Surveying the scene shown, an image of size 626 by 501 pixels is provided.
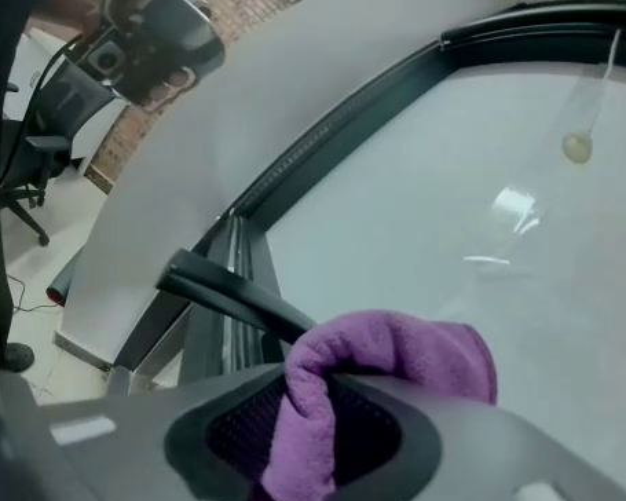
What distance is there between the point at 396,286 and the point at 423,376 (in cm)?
12.1

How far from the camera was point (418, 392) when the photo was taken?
6.6 cm

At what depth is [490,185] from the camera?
0.184 m

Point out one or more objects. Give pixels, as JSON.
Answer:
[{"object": "purple cloth", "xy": [395, 344]}]

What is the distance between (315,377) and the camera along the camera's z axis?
9.2cm

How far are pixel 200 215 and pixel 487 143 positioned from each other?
60.1 cm

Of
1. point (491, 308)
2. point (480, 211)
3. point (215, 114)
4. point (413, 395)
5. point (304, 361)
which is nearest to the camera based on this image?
point (413, 395)

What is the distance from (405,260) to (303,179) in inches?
12.91

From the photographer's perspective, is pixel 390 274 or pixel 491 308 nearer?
pixel 491 308

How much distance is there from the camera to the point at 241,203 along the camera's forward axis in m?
0.459

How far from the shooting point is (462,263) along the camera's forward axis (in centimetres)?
16.3

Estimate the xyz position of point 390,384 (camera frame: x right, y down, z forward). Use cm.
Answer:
(3.3, 5.7, 7.6)

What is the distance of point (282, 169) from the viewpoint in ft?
1.460

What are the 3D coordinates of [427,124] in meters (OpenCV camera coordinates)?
(0.210, -0.234, 0.327)

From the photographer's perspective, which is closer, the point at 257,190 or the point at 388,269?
the point at 388,269

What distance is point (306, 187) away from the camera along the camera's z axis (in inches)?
18.27

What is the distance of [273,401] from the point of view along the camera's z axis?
8.4cm

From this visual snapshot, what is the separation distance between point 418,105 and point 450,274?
434 mm
